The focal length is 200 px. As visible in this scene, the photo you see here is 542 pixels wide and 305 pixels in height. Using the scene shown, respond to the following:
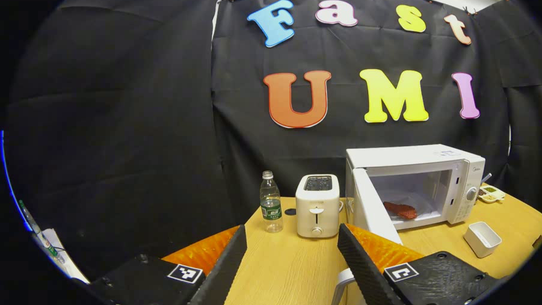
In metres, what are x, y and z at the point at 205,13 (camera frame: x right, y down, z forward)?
(-0.363, -0.772, 0.679)

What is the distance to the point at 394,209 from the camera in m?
0.484

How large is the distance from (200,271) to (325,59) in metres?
0.929

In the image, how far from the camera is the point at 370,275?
71 millimetres

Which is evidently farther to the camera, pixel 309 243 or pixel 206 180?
pixel 206 180

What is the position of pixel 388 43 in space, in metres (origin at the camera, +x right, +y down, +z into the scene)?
(0.568, -0.616, 0.673)

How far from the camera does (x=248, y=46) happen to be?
0.814m

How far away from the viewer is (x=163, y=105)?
63.1 cm

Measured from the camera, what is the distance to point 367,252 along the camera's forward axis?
0.093 metres

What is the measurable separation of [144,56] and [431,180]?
112.0 cm

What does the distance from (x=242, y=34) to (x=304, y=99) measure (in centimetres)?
51.8

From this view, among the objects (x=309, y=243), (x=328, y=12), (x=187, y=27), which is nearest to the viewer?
(x=309, y=243)

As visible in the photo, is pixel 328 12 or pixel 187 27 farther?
pixel 328 12

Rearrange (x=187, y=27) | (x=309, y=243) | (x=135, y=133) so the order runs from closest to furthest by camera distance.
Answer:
1. (x=309, y=243)
2. (x=135, y=133)
3. (x=187, y=27)

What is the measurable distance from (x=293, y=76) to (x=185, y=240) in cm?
96.1

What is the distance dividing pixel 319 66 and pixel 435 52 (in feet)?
2.257

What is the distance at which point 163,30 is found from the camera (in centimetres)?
54.5

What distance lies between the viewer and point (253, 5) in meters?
0.762

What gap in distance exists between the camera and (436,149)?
458 mm

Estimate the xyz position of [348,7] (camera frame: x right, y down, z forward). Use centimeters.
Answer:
(38.1, -87.7, 67.7)

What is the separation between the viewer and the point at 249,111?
846mm

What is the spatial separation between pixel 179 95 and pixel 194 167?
33.5 centimetres

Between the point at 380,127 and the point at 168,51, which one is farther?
the point at 380,127
